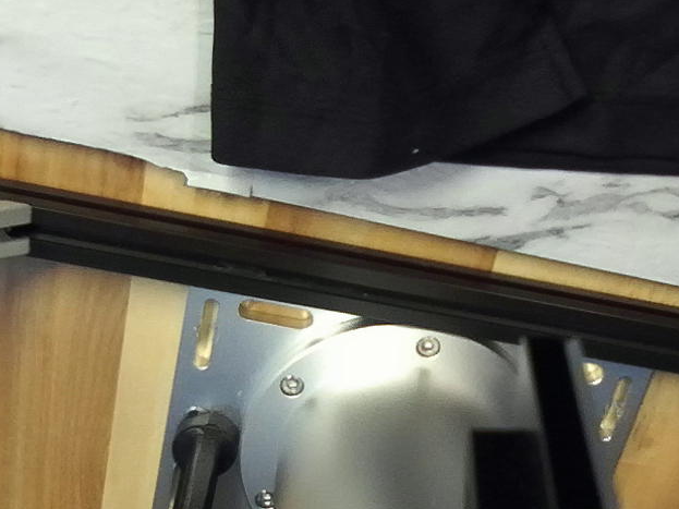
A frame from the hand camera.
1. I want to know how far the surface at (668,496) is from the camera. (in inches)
19.2 in
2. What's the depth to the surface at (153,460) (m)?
0.476 m
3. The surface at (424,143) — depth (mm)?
405 mm
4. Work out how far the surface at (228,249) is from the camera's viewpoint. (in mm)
426 mm
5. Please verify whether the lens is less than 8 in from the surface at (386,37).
no
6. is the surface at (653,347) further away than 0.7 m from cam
no
